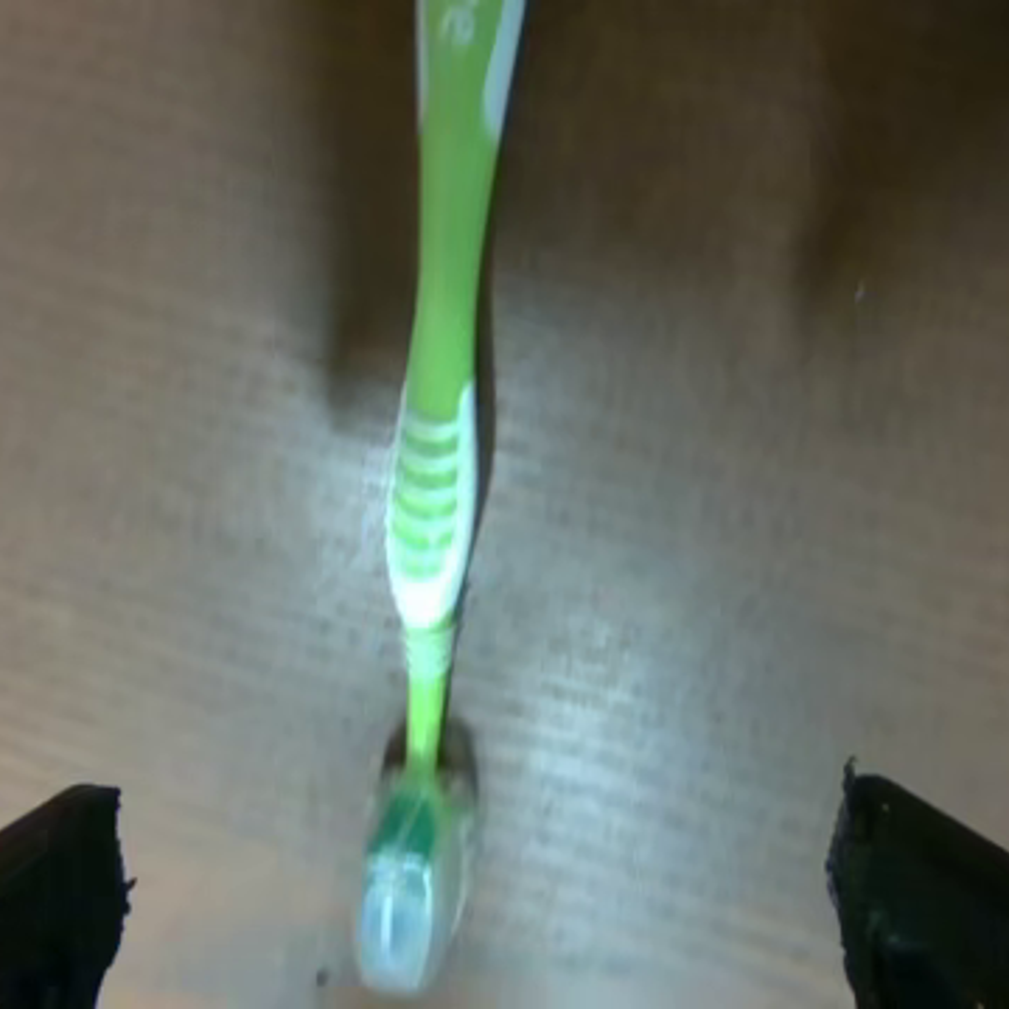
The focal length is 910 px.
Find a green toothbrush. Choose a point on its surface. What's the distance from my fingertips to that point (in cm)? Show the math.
Where the fingertips would meet: at (449, 828), depth ≈ 9.5 cm
Green toothbrush: at (424, 901), depth ≈ 16.1 cm
Forward = object depth − fingertip depth = 16.1 − 9.5 = 6.6 cm
Right of the fingertips ≈ -0.5 cm
Down from the fingertips ≈ 3.6 cm
Straight-line distance = √(forward² + right² + down²) = √(6.6² + (-0.5)² + 3.6²) = 7.5 cm
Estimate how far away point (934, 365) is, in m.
0.127
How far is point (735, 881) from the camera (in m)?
0.170
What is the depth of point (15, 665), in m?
0.170
